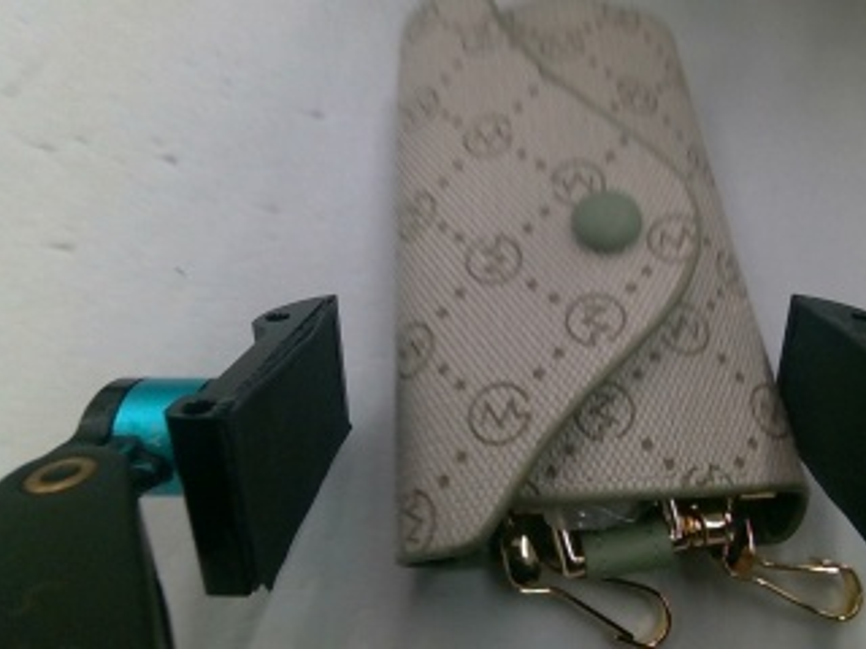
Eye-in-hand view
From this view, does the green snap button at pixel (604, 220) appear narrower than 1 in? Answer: yes
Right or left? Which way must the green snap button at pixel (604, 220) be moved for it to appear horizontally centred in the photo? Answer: left
